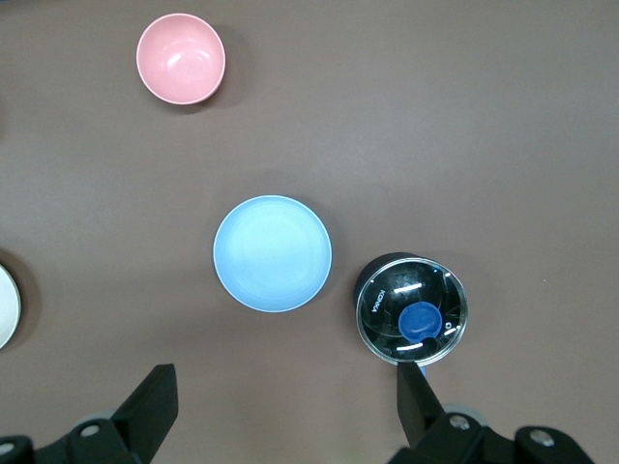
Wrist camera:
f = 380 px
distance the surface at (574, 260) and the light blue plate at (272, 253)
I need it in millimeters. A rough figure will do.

528

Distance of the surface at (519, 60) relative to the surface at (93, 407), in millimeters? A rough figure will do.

971

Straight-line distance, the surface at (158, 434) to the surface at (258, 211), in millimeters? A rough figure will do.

523

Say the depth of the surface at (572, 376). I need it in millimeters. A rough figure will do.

670

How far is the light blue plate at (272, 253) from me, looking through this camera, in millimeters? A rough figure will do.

652

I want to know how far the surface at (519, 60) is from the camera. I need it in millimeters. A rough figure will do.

617

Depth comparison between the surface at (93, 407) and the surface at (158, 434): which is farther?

surface at (93, 407)

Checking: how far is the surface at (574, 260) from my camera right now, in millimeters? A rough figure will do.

649

